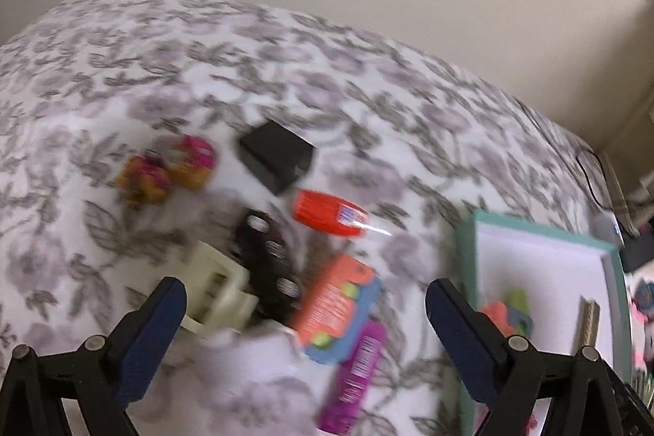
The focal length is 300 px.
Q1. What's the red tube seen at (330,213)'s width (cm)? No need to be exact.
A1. 3cm

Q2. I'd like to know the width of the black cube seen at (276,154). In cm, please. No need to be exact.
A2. 6cm

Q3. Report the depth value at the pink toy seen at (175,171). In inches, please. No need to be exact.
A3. 8in

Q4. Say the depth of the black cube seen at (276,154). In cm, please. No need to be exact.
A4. 22cm

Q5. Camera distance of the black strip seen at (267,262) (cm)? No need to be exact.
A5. 17cm

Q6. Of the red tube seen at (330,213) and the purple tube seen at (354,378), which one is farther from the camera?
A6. The red tube

